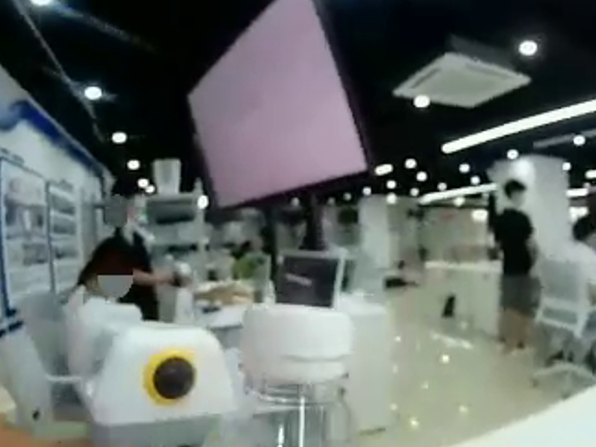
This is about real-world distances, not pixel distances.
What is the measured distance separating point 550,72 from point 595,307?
248.4 cm

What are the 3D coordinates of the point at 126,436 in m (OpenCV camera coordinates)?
(-0.083, 0.100, 0.154)

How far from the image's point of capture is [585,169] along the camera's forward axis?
518.9cm

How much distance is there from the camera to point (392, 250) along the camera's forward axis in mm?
5702

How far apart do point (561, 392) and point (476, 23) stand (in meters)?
2.948

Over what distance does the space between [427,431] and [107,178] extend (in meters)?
5.248

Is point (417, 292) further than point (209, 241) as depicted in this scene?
Yes

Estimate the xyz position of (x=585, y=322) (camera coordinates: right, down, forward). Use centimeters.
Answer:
(203.2, 58.6, 213.8)

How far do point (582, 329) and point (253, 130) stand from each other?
2.629 metres

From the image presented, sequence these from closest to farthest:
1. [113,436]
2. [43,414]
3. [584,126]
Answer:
[113,436] → [43,414] → [584,126]

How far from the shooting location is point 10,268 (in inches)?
84.66

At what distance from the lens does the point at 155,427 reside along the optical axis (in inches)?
6.34

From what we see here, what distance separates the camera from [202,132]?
41.35 inches

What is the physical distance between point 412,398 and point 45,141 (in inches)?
148.05

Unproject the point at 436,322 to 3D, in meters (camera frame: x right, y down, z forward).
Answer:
(1.869, 1.266, 4.897)

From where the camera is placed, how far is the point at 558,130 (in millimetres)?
4866

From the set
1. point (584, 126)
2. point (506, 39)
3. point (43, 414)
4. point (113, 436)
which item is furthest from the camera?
point (584, 126)

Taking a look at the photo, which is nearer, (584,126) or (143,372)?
(143,372)

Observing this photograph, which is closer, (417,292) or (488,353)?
(488,353)

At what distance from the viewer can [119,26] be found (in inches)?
100.05

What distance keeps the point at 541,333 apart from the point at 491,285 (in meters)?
1.666

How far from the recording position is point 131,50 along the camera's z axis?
292.0 centimetres

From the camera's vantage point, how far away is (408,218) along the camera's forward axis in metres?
5.716
